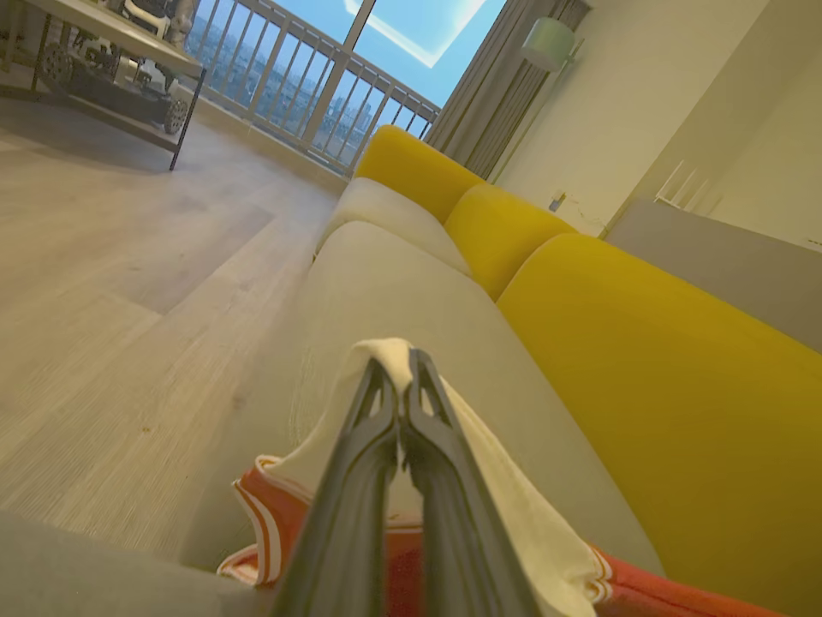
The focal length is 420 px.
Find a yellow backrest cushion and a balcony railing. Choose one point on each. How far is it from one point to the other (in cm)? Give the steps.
Yellow backrest cushion: at (776, 464), depth ~ 51.5 cm
Balcony railing: at (326, 122), depth ~ 335.7 cm
Gap in the image plane ~ 210.6 cm
Depth gap = 335.7 - 51.5 = 284.2 cm
Total distance = sqrt(gap in the image plane**2 + depth gap**2) = sqrt(210.6**2 + 284.2**2) = 353.7 cm
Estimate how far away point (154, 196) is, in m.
1.505
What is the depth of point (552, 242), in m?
1.324
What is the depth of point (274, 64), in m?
3.173
